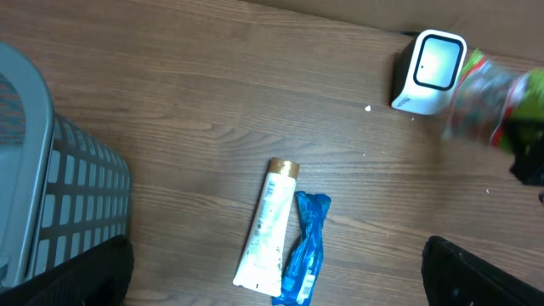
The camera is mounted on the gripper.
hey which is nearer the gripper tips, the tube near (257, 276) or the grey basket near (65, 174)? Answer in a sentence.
Of the two candidates, the tube and the grey basket, the one nearest the TCP is the grey basket.

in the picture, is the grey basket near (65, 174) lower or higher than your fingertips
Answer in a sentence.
In the picture, the grey basket near (65, 174) appears higher than the fingertips.

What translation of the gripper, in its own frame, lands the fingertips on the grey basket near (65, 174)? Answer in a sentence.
Using the gripper's own axes, the move from the fingertips to the grey basket near (65, 174) is 7.2 inches to the left, 2.0 inches down and 5.4 inches forward.

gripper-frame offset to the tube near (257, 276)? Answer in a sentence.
Measured from the fingertips in the gripper's own frame, the tube near (257, 276) lies 0.9 inches to the left, 11.5 inches down and 9.2 inches forward.

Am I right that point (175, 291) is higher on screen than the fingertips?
No.

